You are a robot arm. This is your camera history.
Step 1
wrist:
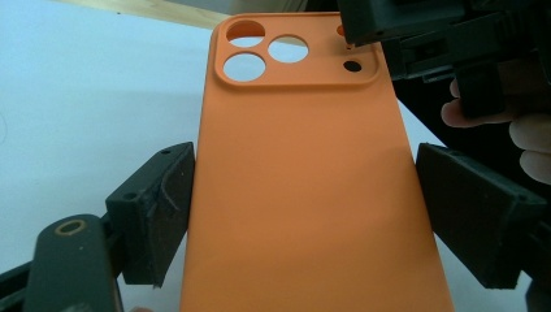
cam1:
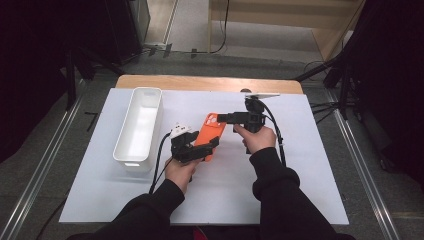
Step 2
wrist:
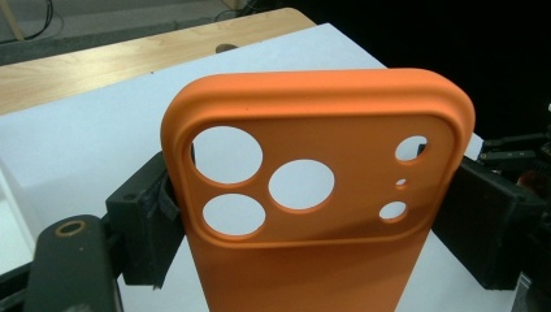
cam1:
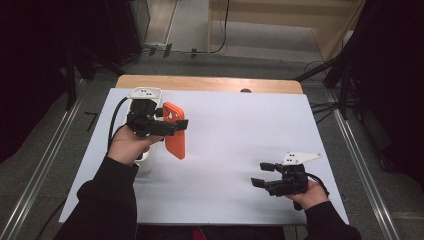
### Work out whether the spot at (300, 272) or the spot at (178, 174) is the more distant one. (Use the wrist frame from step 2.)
spot at (300, 272)

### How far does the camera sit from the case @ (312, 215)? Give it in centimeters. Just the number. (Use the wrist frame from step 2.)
8.2

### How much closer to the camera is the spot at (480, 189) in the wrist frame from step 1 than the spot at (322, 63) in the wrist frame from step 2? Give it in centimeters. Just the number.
43.2

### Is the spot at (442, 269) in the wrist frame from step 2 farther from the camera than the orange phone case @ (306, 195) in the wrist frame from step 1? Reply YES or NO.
YES

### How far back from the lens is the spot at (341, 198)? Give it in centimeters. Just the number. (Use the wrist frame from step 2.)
7.9

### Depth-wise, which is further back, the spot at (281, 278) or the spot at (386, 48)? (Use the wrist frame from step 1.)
spot at (386, 48)

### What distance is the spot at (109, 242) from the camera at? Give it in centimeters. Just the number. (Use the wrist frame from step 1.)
6.3

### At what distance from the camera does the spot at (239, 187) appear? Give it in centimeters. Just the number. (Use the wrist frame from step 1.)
9.1

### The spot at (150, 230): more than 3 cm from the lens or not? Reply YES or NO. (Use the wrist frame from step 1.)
YES

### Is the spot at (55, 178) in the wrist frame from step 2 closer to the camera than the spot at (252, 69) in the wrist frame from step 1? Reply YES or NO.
YES

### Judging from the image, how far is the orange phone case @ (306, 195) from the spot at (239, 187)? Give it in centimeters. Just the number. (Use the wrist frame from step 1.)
2.2

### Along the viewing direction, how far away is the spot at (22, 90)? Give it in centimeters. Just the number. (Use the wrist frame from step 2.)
33.5

